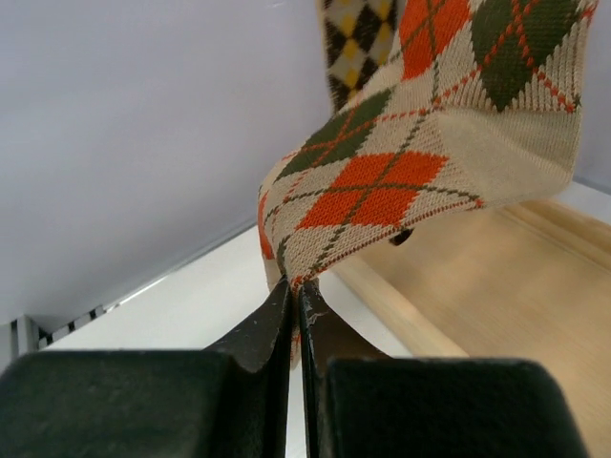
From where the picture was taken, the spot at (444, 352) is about 32 cm away.
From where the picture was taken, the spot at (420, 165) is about 13 cm away.
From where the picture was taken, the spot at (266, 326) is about 10 cm away.
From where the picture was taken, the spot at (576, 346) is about 34 cm away.
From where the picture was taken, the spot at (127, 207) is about 51 cm away.
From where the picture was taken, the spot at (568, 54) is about 12 cm away.
